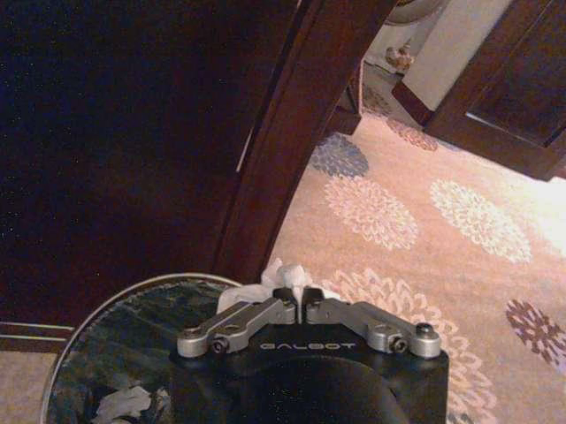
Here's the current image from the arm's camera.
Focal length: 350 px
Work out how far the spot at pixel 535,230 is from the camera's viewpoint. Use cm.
144.4
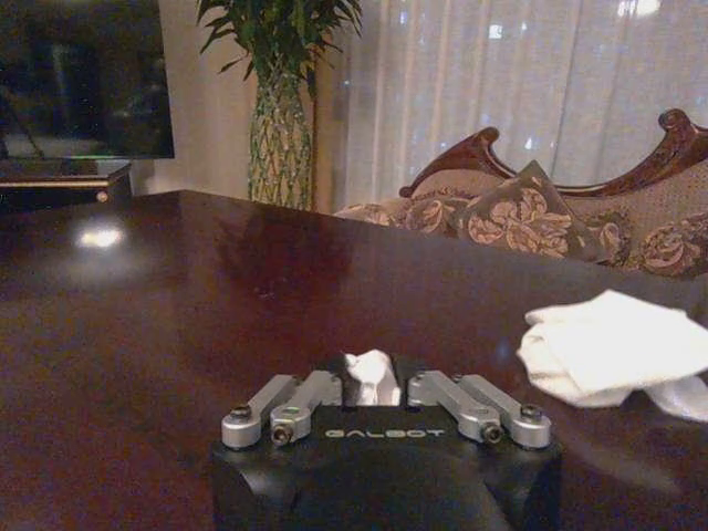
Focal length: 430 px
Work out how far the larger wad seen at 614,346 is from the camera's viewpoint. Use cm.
20.2
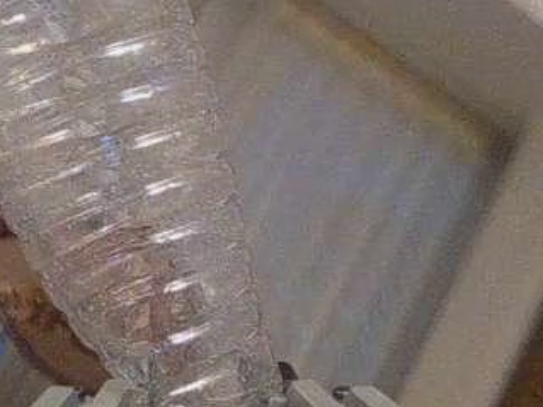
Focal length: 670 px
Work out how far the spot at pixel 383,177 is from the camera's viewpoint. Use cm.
286.5
